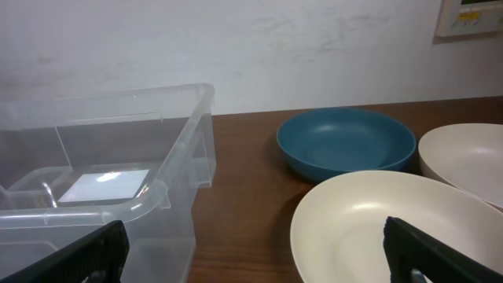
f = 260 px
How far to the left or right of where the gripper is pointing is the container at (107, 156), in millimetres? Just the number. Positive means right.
-261
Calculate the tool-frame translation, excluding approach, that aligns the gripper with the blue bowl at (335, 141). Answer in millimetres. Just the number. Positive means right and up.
157, -124
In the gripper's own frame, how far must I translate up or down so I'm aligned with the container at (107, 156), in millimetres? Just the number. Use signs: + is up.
-146
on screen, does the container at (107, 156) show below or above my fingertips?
above
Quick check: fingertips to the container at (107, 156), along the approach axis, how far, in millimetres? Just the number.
335
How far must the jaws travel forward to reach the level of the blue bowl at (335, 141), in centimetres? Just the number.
35.5
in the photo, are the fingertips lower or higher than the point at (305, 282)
higher
